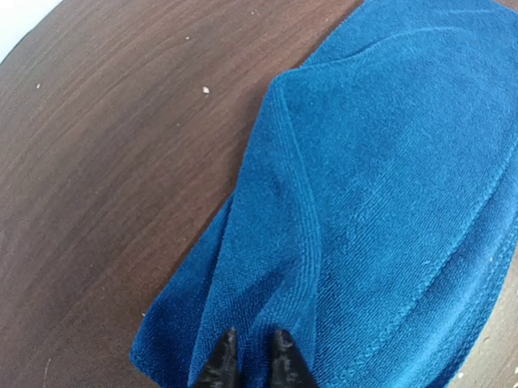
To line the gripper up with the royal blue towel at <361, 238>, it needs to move 4.4 cm right.
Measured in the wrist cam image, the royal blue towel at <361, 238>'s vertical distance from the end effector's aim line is 2.3 cm up.
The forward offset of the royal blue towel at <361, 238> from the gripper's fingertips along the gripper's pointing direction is 3.3 cm.
